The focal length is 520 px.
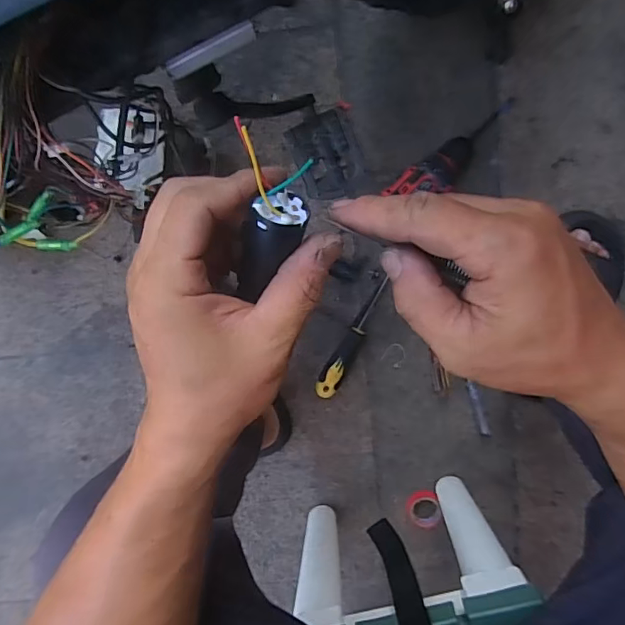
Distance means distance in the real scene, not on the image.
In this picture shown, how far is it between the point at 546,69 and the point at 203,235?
639mm

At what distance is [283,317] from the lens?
22.0 cm

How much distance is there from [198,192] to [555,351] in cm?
15.8

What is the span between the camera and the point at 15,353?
0.781 m

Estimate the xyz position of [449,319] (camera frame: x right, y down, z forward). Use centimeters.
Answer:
(5.8, 0.3, 22.0)

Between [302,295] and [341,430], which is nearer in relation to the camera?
[302,295]

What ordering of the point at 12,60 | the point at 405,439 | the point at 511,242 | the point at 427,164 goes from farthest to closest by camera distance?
the point at 405,439, the point at 427,164, the point at 12,60, the point at 511,242

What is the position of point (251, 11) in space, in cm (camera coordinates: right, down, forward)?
(-4.4, -21.5, 36.9)

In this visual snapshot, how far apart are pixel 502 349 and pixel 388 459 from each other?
1.908ft

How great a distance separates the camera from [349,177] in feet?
1.903

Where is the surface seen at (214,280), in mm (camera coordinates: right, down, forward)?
(-50, -16, 261)

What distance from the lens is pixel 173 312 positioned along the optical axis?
208 mm

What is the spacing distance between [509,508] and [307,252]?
71.1 centimetres

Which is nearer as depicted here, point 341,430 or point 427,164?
point 427,164

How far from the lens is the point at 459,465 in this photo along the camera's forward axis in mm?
778

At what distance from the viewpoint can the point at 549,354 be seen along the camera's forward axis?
210mm

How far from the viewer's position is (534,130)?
0.683m

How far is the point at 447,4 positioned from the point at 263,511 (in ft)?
2.299

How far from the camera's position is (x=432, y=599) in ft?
1.694

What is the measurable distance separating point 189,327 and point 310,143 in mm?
399

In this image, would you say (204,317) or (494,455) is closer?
(204,317)

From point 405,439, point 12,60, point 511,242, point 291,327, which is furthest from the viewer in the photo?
point 405,439

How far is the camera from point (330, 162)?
22.40 inches
